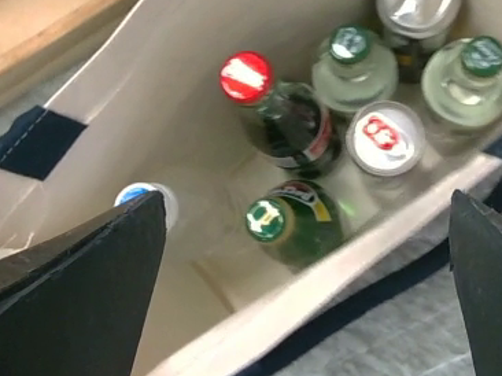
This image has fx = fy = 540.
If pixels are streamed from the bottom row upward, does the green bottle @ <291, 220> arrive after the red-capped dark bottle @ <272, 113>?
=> no
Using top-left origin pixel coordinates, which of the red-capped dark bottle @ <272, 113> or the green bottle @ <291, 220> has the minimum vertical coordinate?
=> the red-capped dark bottle
